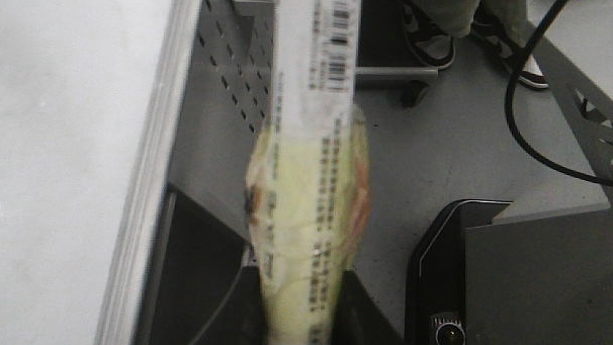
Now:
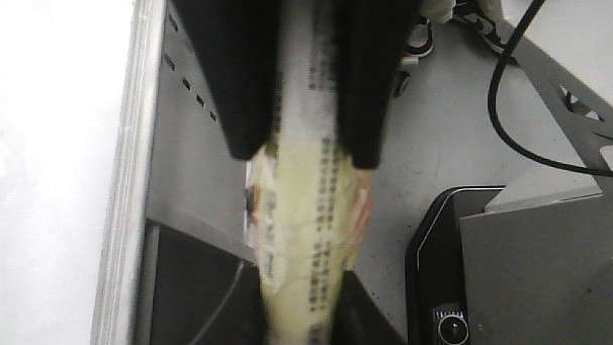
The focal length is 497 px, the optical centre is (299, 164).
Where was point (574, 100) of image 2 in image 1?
[590, 108]
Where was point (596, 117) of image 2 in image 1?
[610, 126]
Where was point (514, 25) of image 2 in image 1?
[535, 25]
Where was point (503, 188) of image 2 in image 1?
[511, 203]
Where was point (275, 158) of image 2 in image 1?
moved
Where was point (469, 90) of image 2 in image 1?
[486, 106]
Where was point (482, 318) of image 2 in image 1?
[479, 327]
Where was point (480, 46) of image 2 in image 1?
[500, 67]
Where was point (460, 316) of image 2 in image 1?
[458, 324]
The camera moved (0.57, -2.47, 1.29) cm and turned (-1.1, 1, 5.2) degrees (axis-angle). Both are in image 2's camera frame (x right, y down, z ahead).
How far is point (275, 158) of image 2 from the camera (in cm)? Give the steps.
In image 1: it moved, so can't triangulate
Depth ≈ 9.3 cm
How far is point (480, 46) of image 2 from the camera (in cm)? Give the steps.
In image 1: (500, 67)
Lens distortion: small
Corrected for the turn = (500, 67) rotated by (1.1, -1, -5.2) degrees = (481, 40)
Shift in y = 40 - 46 = -6 px, too small to triangulate
Depth ≈ 117.8 cm
